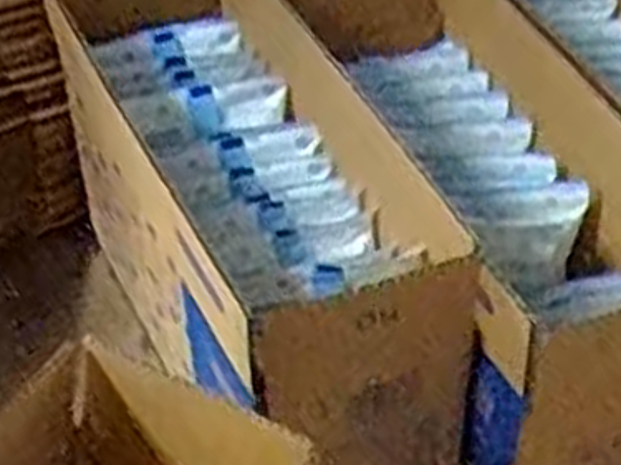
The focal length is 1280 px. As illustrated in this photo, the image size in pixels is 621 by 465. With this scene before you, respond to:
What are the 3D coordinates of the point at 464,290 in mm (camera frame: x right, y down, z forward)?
(55, 21, 461)

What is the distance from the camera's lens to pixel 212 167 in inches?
22.23

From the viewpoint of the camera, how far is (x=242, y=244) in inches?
21.07

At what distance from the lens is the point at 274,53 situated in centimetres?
57.5

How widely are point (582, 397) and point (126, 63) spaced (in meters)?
0.256

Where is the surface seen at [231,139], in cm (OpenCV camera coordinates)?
(-3.5, -4.1, 56.3)

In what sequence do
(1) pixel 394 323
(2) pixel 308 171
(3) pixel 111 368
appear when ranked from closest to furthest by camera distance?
(3) pixel 111 368, (1) pixel 394 323, (2) pixel 308 171

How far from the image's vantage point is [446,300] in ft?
1.511

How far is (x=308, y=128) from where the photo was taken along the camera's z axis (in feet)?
1.892

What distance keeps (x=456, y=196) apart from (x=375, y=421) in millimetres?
113

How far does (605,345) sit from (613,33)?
24.9 centimetres

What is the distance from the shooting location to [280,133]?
1.844 ft

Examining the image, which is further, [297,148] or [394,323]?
[297,148]

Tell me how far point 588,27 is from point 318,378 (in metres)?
0.290

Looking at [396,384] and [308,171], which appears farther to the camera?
[308,171]

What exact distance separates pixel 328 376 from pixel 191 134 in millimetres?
159

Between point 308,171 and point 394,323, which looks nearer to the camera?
point 394,323

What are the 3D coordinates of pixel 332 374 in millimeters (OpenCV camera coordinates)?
(8, 51, 462)

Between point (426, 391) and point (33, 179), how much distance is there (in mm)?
261

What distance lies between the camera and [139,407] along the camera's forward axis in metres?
0.423

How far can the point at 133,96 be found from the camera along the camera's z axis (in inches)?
22.98

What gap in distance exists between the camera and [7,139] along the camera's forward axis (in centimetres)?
62.4

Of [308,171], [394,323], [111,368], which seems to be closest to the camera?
[111,368]
